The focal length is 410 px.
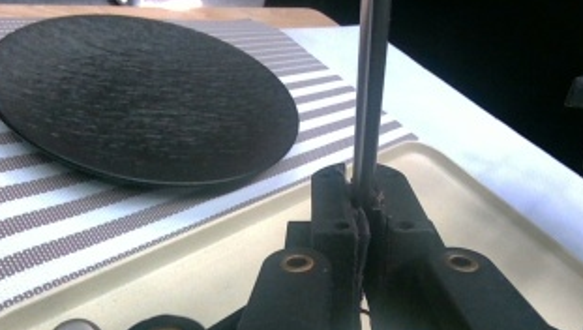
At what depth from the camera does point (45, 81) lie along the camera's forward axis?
0.928 feet

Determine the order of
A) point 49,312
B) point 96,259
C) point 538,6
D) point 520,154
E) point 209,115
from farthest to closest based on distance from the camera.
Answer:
1. point 538,6
2. point 520,154
3. point 209,115
4. point 96,259
5. point 49,312

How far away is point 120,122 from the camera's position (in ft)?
0.93

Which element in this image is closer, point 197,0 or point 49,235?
point 49,235

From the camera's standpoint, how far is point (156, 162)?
25.8cm

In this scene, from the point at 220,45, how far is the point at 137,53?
0.241ft

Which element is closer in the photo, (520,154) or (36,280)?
(36,280)

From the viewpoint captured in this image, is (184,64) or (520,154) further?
(520,154)

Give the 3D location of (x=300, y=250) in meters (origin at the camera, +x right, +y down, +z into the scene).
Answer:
(0.002, 0.016, 0.074)

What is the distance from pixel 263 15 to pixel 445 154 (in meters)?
0.34

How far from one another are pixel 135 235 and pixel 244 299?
7.1 cm

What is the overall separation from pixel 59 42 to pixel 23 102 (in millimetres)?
79

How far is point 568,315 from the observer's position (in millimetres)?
284

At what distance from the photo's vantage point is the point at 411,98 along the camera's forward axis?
49.4 cm

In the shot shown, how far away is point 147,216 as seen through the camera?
24.2 centimetres

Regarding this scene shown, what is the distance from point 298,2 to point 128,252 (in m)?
1.33

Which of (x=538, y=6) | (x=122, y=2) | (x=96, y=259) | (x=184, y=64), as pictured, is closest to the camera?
(x=96, y=259)

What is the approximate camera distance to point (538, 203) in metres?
0.40

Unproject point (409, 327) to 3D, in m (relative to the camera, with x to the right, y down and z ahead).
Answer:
(0.024, 0.033, 0.079)

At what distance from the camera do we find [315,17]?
2.146 feet

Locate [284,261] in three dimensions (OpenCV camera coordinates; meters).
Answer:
(-0.001, 0.017, 0.071)

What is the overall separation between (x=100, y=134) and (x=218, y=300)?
13.4 centimetres

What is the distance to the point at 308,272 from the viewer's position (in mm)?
68
